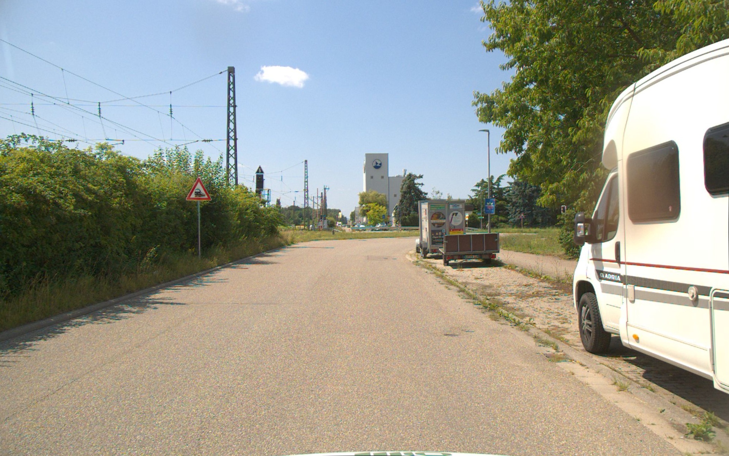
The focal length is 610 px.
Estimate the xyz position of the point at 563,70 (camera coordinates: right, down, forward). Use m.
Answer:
(4.01, -3.04, 12.74)

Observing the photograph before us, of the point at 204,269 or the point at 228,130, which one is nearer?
the point at 204,269

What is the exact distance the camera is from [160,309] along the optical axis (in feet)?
35.0

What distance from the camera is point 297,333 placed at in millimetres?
8384

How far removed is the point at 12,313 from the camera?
850cm

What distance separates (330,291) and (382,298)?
1.56 metres

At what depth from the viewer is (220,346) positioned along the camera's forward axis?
24.7ft

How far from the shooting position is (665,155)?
5.47 m

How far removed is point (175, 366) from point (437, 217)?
67.8ft

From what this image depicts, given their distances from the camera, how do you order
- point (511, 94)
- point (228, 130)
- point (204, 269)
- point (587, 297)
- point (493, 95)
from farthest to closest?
point (228, 130) > point (204, 269) > point (493, 95) > point (511, 94) > point (587, 297)

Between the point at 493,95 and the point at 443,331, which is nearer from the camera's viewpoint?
the point at 443,331

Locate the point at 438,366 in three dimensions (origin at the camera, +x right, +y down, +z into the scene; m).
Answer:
(0.73, 1.46, 6.60)

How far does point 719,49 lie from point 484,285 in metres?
11.0

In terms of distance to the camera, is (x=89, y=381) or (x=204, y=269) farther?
(x=204, y=269)

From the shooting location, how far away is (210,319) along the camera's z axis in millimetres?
9541

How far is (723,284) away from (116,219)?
12537mm

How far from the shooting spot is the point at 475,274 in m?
17.6

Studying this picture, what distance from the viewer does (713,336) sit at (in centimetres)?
465

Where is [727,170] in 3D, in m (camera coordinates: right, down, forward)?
(2.65, -0.38, 4.55)

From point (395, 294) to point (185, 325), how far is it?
17.3ft

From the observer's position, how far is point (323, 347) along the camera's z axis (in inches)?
295

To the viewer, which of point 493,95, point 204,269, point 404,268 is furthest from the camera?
point 404,268

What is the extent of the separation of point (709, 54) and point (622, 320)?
2.82 metres
